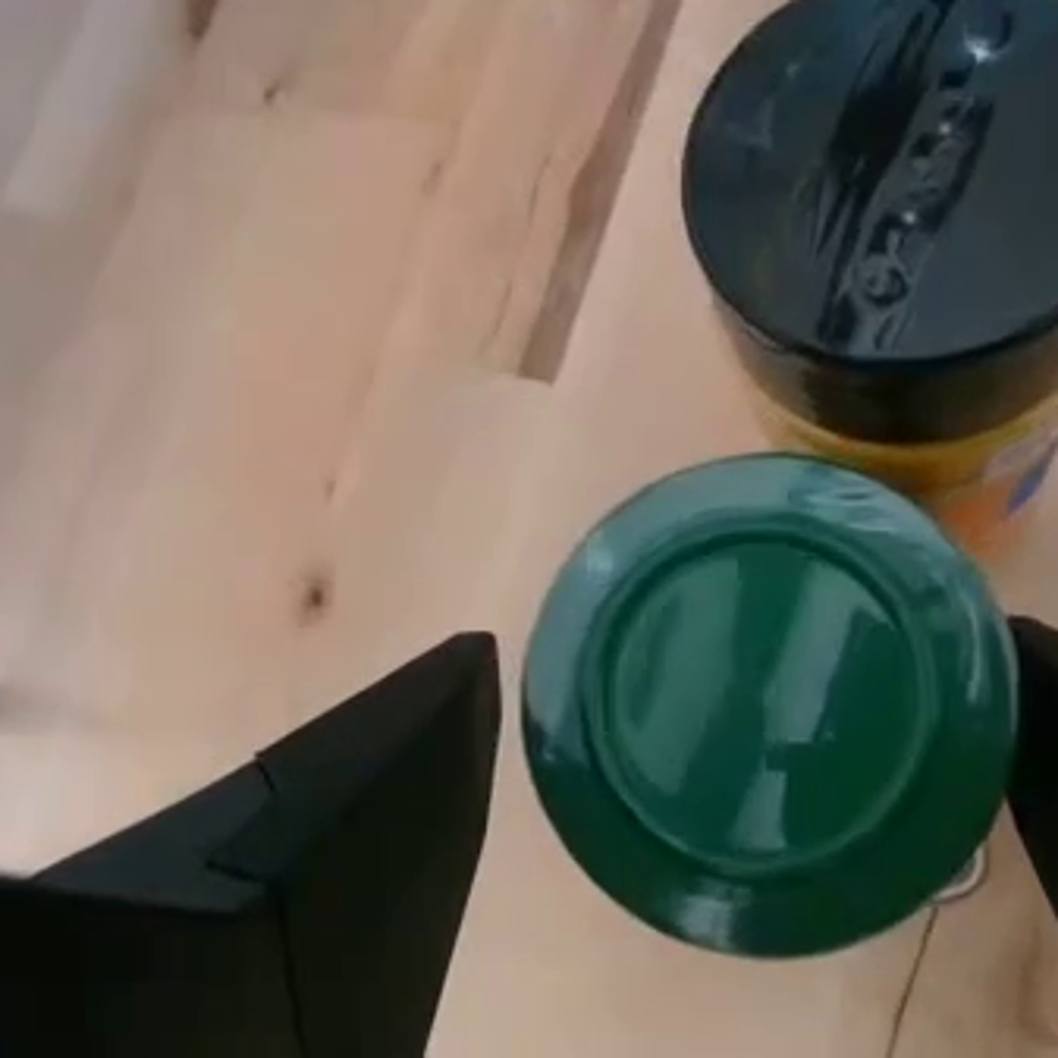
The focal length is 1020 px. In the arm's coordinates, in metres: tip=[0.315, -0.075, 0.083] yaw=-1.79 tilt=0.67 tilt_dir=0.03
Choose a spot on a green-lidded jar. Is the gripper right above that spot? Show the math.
Green-lidded jar: pixel (770, 701)
Going straight down, the gripper lands at: (739, 681)
Error right in the picture ≈ 0.005 m
Error up in the picture ≈ -0.004 m
Picture right, in the arm's axes = (cos(yaw), sin(yaw)) = (cos(-1.79), sin(-1.79)) = (-0.217, -0.976)
Picture up, in the arm's axes = (-sin(yaw), cos(yaw)) = (0.976, -0.217)
Move = error right · picture right + error up · picture up = 0.005 · (-0.217, -0.976) + (-0.004) · (0.976, -0.217) = (-0.005, -0.004) m
Goal = tip + move = (0.315, -0.075) + (-0.005, -0.004) = (0.310, -0.079) m
Distance to move = √((-0.005)² + (-0.004)²) = 0.006 m
Lined up (within 0.02 m)? 0.006 < 0.02, so yes
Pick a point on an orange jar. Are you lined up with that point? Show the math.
Orange jar: pixel (921, 227)
Going straight down, the gripper lands at: (739, 681)
Error right in the picture ≈ 0.020 m
Error up in the picture ≈ 0.037 m
Picture right, in the arm's axes = (cos(yaw), sin(yaw)) = (cos(-1.79), sin(-1.79)) = (-0.217, -0.976)
Picture up, in the arm's axes = (-sin(yaw), cos(yaw)) = (0.976, -0.217)
Move = error right · picture right + error up · picture up = 0.020 · (-0.217, -0.976) + 0.037 · (0.976, -0.217) = (0.032, -0.028) m
Goal = tip + move = (0.315, -0.075) + (0.032, -0.028) = (0.347, -0.103) m
Distance to move = √(0.032² + (-0.028)²) = 0.043 m
Lined up (within 0.02 m)? 0.043 ≥ 0.02, so no
